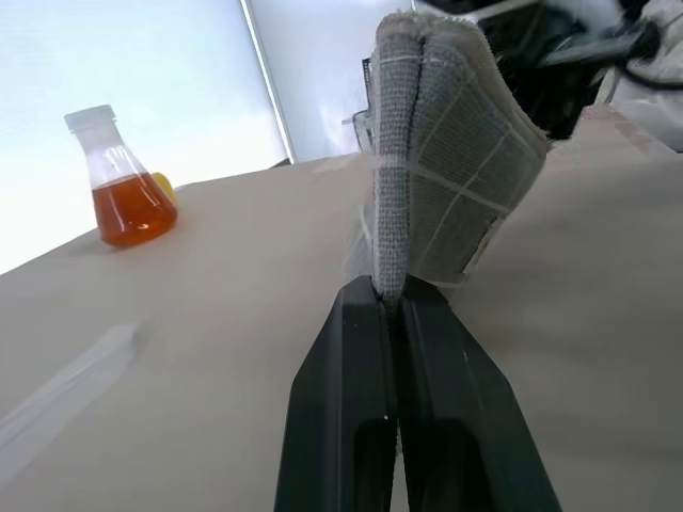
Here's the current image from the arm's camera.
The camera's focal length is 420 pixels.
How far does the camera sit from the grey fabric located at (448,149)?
9.7 cm
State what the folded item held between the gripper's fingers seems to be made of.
Woven cloth
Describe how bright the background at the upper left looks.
Very bright, almost washed out
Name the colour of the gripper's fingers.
Black
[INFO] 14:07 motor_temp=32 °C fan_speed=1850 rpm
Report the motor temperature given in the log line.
32 °C
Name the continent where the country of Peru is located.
Peru is located in South America.
